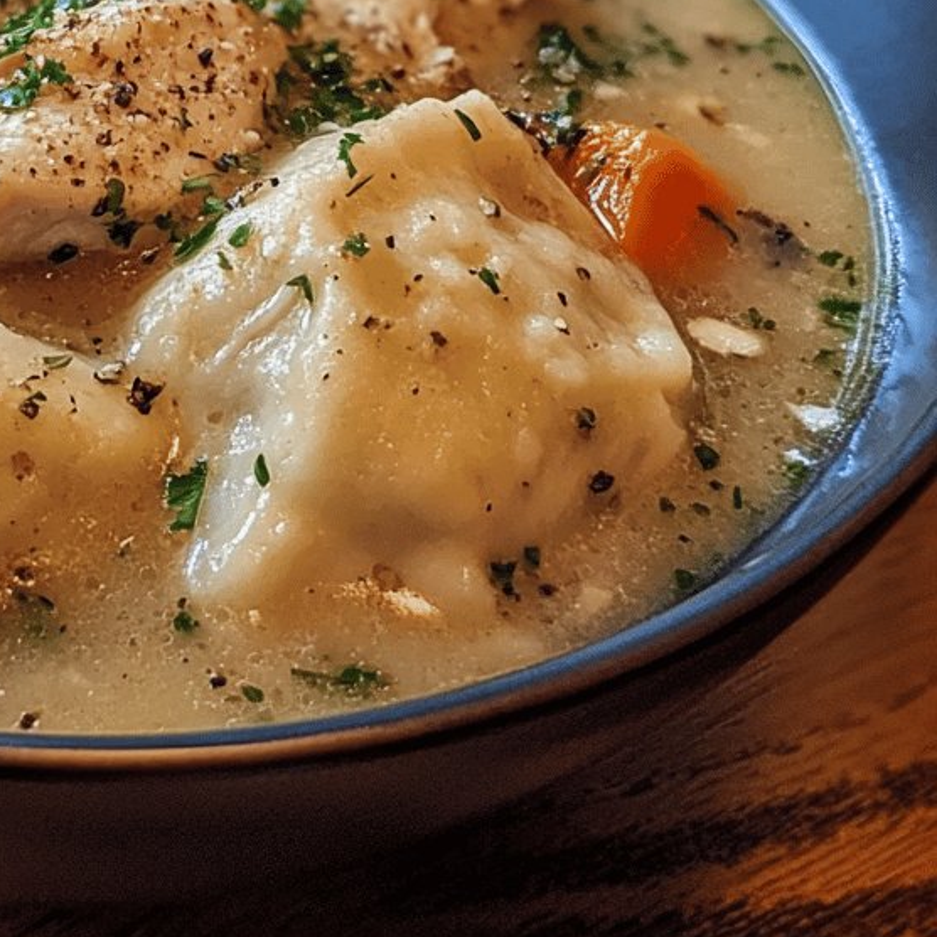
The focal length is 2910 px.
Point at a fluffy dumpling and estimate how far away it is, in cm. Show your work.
Pixel: (412, 361)
Edge pixels: (204, 455), (629, 263)
Size in the image = √((629 − 204)² + (455 − 263)²) = 466 px
Physical size ≈ 4.7 cm
Distance = focal length × physical size ÷ size in the image = 2910 × 4.7 ÷ 466 = 29.3 cm
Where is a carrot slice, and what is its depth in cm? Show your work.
Pixel: (651, 196)
Edge pixels: (578, 139), (723, 255)
Size in the image = √((723 − 578)² + (255 − 139)²) = 186 px
Physical size ≈ 2.1 cm
Distance = focal length × physical size ÷ size in the image = 2910 × 2.1 ÷ 186 = 32.9 cm
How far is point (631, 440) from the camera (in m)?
0.299
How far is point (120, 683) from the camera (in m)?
0.282
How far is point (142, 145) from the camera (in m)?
0.319
